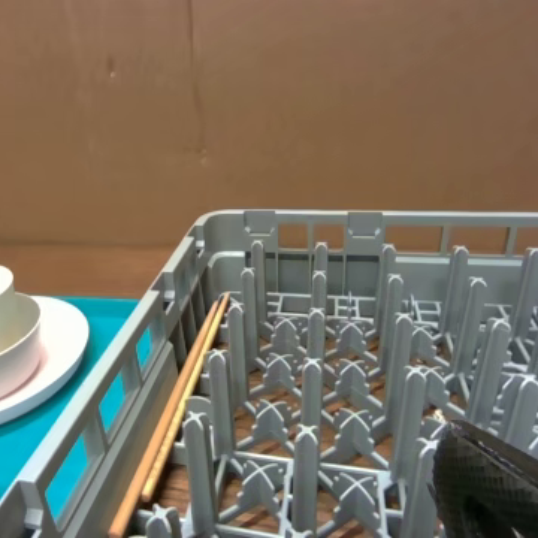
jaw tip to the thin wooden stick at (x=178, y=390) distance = 26.1 centimetres
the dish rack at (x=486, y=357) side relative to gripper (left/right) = right
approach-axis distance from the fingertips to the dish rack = 17.1 centimetres
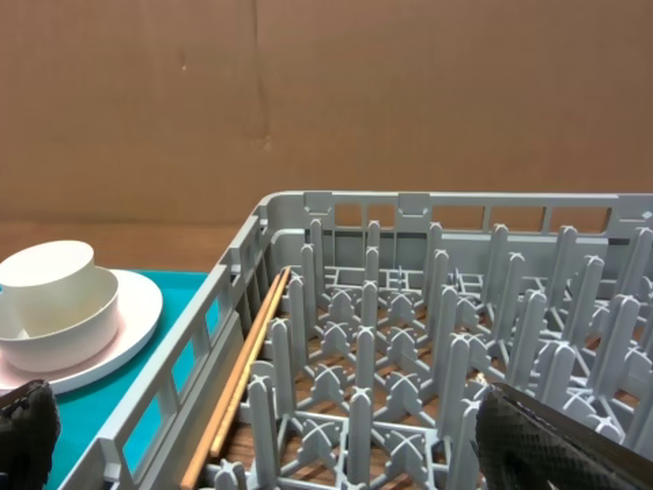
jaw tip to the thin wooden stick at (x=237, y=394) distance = 23.4 centimetres
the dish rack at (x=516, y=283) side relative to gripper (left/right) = right
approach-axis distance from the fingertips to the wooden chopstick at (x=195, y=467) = 10.8 centimetres
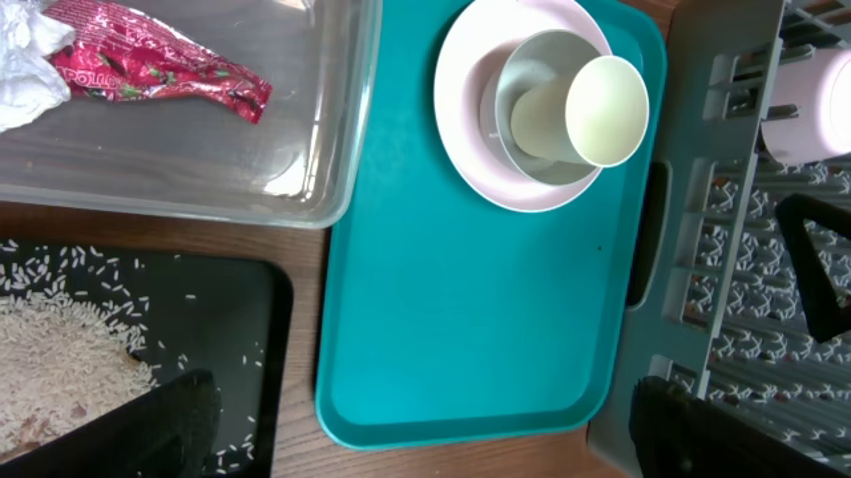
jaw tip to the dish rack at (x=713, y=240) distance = 38.5 centimetres
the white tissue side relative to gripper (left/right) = left
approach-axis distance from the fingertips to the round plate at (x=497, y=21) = 32.8 centimetres
